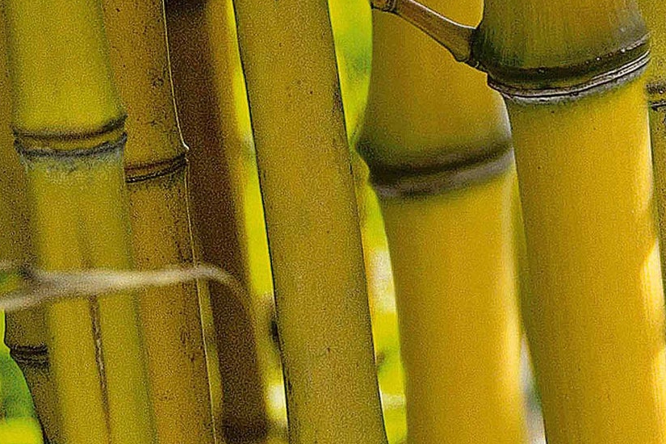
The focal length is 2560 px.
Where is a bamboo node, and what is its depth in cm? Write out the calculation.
Location: (569, 74)
Edges: (492, 86), (649, 61)
Size in pixels = √((649 - 492)² + (86 - 61)²) = 159 px
Physical size ≈ 4.2 cm
Depth = focal length · physical size / size in pixels = 2560 · 4.2 / 159 = 67.6 cm
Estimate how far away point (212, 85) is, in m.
0.965
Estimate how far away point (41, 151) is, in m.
0.758
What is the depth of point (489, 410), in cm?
77.5
